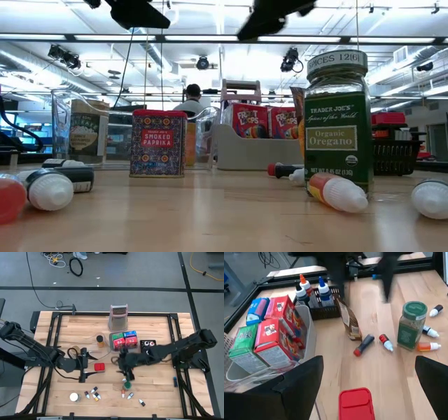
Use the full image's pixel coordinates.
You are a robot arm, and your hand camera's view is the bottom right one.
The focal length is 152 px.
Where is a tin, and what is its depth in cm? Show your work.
Location: (355, 402)
Edges: (339, 403), (372, 403)
Size in pixels = 372 - 339 = 33 px
True size ~ 4.8 cm
Depth = focal length * true size / size in pixels = 152 * 4.8 / 33 = 22.1 cm
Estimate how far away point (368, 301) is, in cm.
50.0
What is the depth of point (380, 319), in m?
0.435
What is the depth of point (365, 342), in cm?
36.7
